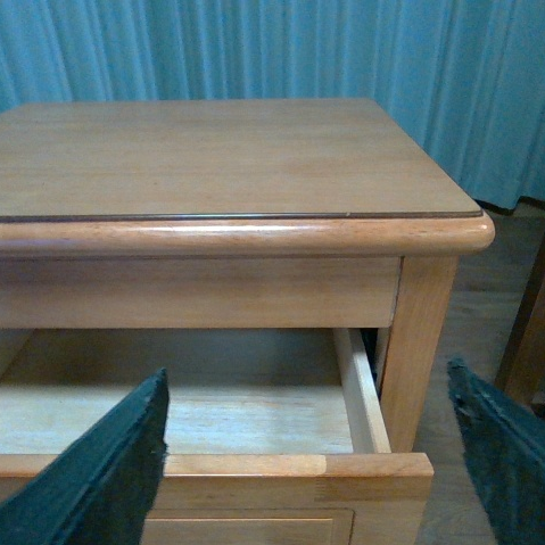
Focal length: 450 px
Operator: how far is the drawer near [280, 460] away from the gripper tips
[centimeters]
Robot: 15.7 cm
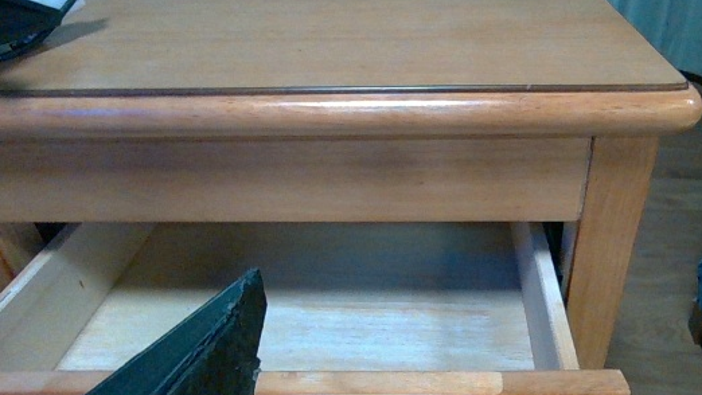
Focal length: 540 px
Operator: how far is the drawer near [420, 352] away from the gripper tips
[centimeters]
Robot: 29.9 cm
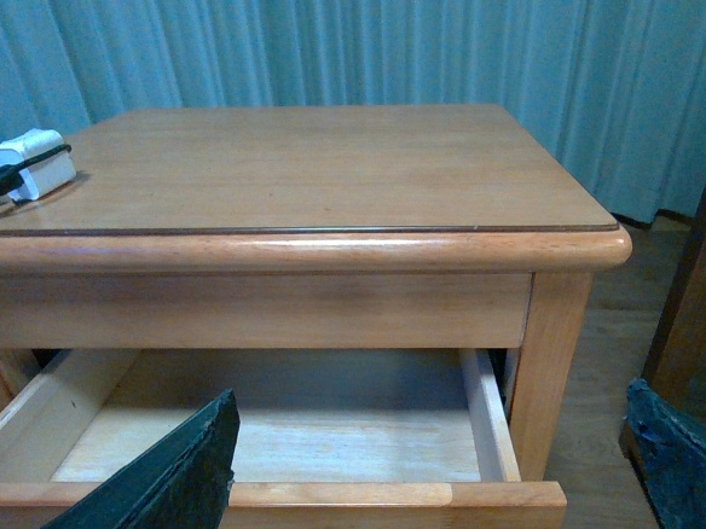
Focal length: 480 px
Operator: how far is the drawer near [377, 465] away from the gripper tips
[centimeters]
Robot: 29.8 cm
